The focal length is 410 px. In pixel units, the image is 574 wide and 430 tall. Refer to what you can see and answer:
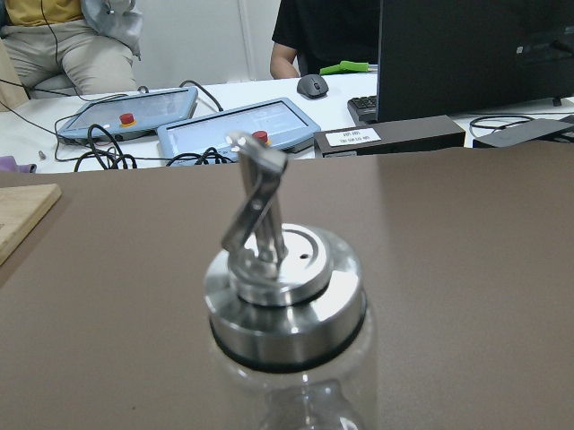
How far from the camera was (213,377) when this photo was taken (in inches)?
11.41

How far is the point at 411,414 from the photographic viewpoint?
0.836ft

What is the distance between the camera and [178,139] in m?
0.820

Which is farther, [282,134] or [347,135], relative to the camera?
[282,134]

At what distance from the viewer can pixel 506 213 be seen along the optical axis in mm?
407

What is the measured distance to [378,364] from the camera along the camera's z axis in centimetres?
28.5

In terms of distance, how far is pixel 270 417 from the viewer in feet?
0.430

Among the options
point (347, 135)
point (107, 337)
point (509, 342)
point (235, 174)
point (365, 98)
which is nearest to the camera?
point (509, 342)

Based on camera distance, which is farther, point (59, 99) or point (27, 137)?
point (59, 99)

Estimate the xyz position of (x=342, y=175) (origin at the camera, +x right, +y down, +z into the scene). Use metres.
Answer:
(0.065, -0.046, 0.498)

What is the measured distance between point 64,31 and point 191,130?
0.971 m

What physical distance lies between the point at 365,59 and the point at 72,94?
3.382ft

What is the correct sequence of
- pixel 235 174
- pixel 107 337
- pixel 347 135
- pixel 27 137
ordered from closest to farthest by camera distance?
pixel 107 337 → pixel 235 174 → pixel 347 135 → pixel 27 137

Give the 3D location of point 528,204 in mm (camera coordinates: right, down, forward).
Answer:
(240, -9, 414)

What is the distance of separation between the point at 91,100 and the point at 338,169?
3.131 feet

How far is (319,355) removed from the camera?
12.2cm

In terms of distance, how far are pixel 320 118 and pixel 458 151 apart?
1.439ft

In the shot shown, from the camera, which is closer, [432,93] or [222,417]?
[222,417]

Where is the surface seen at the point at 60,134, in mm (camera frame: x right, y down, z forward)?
(-499, -173, 908)

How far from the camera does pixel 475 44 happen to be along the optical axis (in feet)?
1.644

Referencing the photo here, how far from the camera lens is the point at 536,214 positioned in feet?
1.314

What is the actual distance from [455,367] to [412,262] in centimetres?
10.6

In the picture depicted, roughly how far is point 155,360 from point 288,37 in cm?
139.0
